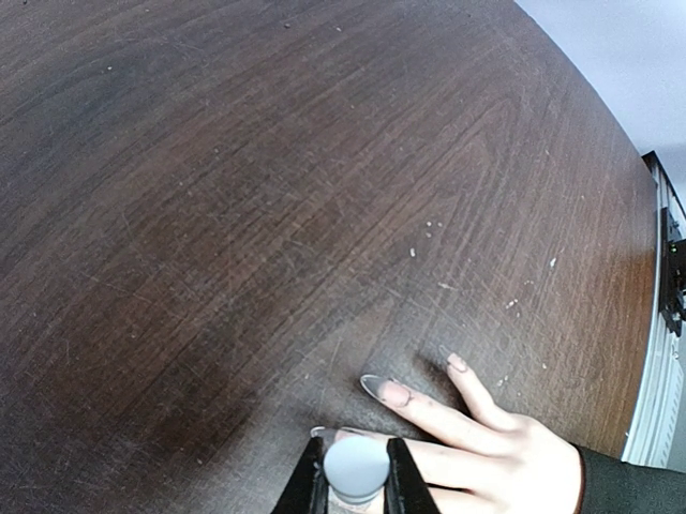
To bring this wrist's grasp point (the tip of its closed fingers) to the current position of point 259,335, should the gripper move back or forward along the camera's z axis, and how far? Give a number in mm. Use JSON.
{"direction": "forward", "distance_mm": 50}

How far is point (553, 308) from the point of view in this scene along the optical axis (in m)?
0.224

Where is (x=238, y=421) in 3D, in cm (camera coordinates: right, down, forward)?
(-4.6, 6.1, 13.1)

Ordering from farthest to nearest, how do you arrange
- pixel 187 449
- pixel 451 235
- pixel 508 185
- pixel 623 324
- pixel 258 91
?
pixel 623 324 → pixel 508 185 → pixel 451 235 → pixel 258 91 → pixel 187 449

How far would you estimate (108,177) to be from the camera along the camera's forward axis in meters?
0.131

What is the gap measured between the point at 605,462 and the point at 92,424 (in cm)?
27.3

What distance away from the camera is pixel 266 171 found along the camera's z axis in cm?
16.3

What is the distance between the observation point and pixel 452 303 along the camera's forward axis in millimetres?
188

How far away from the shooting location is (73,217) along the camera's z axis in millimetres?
121

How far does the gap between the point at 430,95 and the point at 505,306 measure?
0.149 m

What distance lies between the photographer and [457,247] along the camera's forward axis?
19.9 centimetres

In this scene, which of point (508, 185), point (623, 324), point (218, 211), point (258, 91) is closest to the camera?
point (218, 211)

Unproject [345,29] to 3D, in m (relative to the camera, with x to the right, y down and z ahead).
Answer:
(-0.005, -0.165, 0.212)

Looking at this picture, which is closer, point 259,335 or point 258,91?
point 259,335

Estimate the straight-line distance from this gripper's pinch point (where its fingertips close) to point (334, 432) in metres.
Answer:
0.035

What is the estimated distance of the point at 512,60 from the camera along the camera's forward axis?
11.91 inches

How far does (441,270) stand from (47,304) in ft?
0.619

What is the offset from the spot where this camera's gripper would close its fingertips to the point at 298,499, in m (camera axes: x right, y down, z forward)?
(-0.012, -0.006, -0.031)

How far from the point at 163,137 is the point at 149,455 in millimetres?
138

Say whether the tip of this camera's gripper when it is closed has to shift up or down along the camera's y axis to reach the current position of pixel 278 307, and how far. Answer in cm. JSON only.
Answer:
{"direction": "up", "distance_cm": 3.6}

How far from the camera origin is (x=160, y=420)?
11.8 centimetres

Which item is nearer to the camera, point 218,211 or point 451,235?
point 218,211

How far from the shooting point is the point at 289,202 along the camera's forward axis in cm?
16.4

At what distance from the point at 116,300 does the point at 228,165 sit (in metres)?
0.078

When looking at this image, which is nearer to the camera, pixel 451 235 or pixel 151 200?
pixel 151 200

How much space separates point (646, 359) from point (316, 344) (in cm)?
34.7

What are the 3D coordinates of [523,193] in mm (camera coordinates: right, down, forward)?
(125, -55, 241)
